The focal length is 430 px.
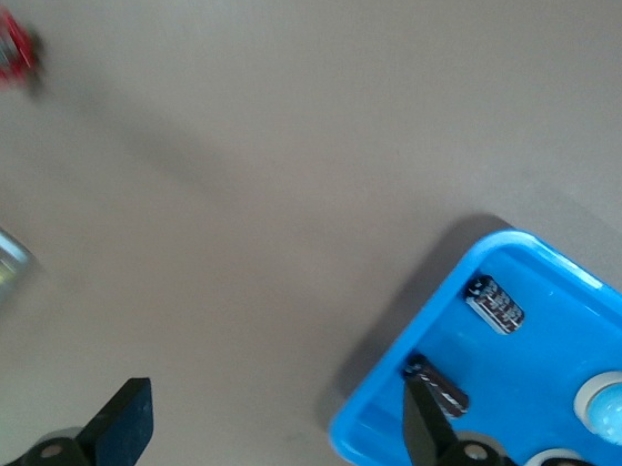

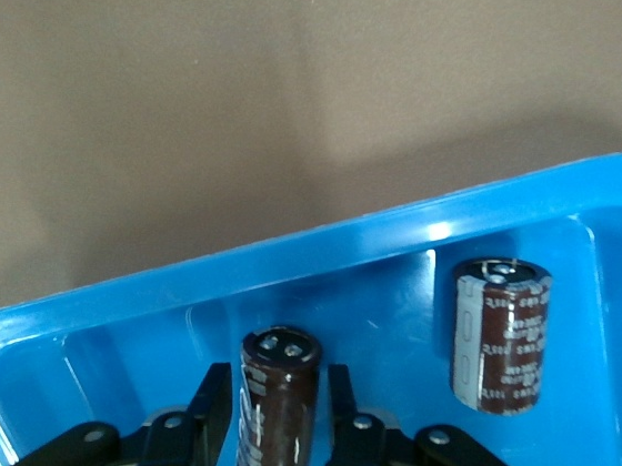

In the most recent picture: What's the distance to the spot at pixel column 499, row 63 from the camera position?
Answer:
Approx. 5.6 in.
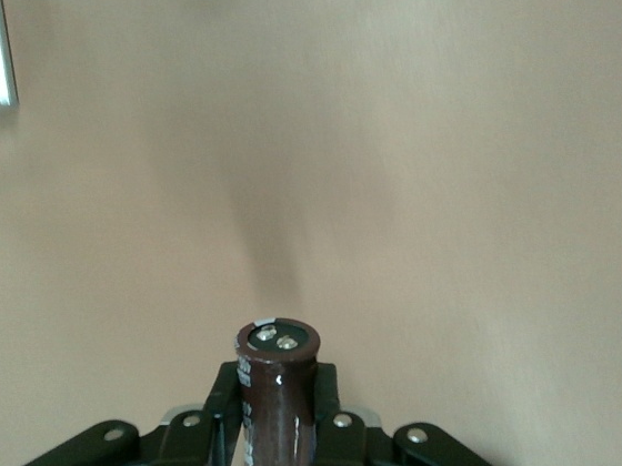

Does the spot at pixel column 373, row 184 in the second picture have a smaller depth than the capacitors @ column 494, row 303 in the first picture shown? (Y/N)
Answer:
Y.
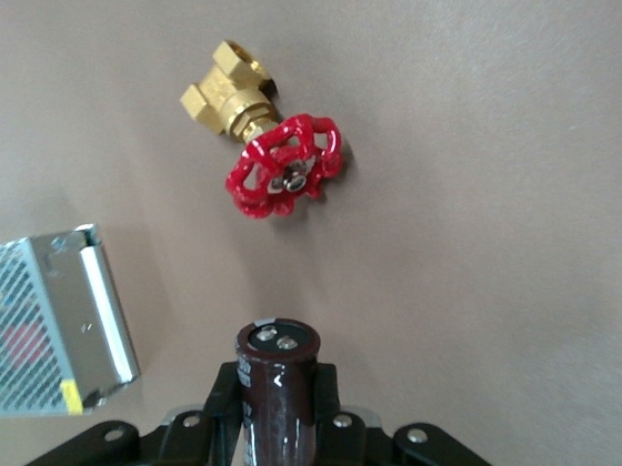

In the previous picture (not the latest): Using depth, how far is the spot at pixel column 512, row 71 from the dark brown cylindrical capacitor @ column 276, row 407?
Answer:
Approx. 8.2 in.
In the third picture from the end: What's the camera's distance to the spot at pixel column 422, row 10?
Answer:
Approx. 5.4 in.
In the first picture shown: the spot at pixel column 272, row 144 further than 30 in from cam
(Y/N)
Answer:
N.
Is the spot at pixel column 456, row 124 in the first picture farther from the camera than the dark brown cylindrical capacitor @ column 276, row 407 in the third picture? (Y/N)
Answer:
Y.
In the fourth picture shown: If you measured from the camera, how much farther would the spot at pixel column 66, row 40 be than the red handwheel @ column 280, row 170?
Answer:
Approx. 3.1 in.
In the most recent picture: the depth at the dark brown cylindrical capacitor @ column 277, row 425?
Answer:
Approx. 5.5 in.
